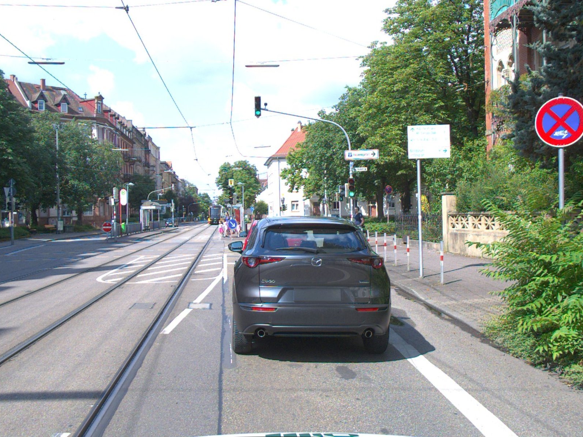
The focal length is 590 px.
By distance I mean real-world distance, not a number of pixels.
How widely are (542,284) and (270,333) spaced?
308 centimetres

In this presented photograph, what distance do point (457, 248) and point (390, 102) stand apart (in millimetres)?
14715

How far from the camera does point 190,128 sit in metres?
28.8

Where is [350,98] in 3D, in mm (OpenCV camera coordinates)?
(4379, -8468, 43541)

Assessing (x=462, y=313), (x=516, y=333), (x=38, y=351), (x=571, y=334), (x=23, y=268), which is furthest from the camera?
(x=23, y=268)

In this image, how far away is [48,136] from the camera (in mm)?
63312

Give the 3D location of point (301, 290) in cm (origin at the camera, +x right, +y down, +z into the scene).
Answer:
(10, 71, 615)

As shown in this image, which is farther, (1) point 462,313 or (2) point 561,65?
(2) point 561,65

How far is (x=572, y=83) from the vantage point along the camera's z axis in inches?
457

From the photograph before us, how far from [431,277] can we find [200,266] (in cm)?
733

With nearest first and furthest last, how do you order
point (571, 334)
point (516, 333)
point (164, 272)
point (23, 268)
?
point (571, 334) < point (516, 333) < point (164, 272) < point (23, 268)

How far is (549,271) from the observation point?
6747 mm

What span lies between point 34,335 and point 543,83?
10.4 metres

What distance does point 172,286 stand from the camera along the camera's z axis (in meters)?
13.0

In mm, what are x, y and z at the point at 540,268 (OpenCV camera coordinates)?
(2833, 541, 6737)

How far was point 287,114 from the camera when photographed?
26.0 metres

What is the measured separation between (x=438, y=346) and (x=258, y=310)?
2.57m

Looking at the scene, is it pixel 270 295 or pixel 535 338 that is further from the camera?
pixel 535 338

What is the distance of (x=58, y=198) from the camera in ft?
192

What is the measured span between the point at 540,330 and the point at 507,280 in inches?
24.5

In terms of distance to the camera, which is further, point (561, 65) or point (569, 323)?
point (561, 65)

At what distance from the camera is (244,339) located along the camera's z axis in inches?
237

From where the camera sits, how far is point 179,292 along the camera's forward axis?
1185cm
